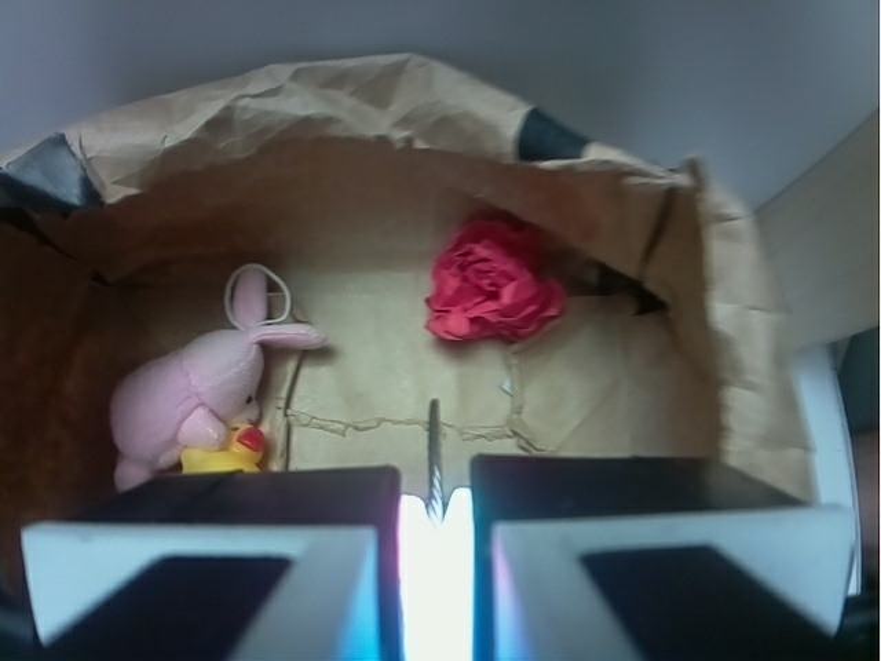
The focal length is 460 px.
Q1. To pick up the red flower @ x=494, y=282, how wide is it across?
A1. 5.1 centimeters

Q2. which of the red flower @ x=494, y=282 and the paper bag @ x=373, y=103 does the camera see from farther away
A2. The red flower

